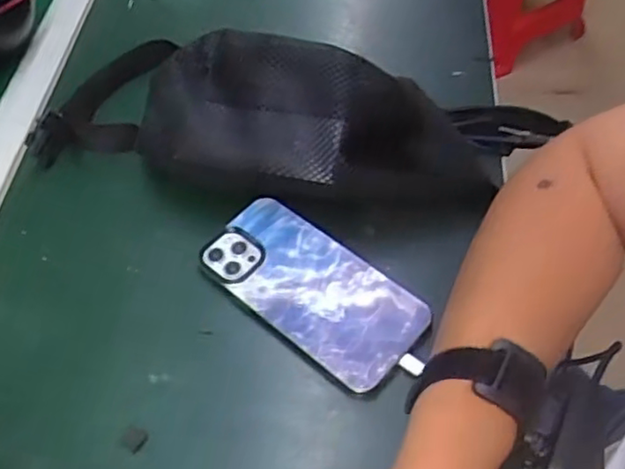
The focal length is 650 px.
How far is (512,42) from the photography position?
1527 mm

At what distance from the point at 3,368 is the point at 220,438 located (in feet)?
0.52

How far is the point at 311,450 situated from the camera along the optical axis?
0.40m

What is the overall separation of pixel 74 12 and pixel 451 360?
54.0 cm

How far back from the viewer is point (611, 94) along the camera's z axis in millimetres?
1508

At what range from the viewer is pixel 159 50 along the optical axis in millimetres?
574

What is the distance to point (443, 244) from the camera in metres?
0.48

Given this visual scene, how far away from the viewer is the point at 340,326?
1.415 ft

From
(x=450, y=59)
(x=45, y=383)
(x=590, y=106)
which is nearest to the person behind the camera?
(x=45, y=383)

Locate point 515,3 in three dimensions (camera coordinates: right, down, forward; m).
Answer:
(0.448, -0.509, 1.442)

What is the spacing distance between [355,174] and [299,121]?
2.16 inches

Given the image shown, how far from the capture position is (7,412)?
0.42 m

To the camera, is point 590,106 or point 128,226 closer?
point 128,226

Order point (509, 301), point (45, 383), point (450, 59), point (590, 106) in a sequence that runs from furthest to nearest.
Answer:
1. point (590, 106)
2. point (450, 59)
3. point (45, 383)
4. point (509, 301)

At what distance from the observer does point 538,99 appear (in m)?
1.49

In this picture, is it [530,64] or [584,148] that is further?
[530,64]

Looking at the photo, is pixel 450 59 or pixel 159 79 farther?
pixel 450 59

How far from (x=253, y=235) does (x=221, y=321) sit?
69 millimetres

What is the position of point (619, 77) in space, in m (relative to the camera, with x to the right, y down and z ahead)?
(0.711, -0.365, 1.514)

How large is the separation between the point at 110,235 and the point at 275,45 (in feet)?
0.62

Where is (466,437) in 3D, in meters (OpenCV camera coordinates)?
(0.074, 0.097, 0.313)

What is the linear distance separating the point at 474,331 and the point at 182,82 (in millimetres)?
267

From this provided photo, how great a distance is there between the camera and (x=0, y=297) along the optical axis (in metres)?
0.47
